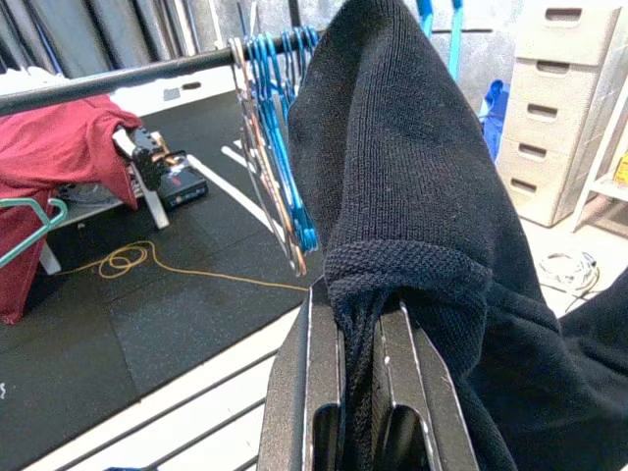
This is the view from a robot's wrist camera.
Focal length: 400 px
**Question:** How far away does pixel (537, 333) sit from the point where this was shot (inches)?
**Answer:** Roughly 4.3 in.

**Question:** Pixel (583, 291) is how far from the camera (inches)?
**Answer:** Roughly 46.4 in from the viewpoint.

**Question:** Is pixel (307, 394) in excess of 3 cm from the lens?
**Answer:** yes

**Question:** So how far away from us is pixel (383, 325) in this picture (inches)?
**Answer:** Looks like 3.0 in.

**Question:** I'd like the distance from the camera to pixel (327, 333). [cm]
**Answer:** It's 7.6 cm away.

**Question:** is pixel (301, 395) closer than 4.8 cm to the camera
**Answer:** no

